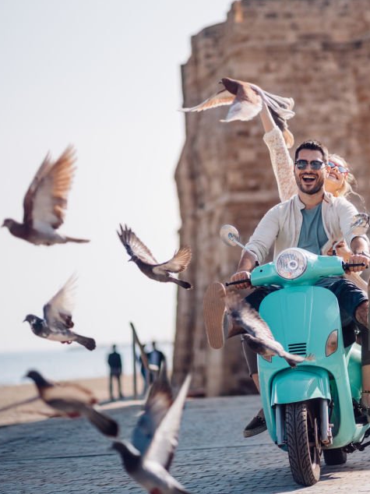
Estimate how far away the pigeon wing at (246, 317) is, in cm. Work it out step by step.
Opposite edges: (232, 288), (232, 336)
Real size ≈ 22.1 cm
Apparent size = 336 - 288 = 48 px
Focal length ≈ 1240 px
Distance from the camera = focal length · real size / apparent size = 1240 · 22.1 / 48 = 570.9 cm
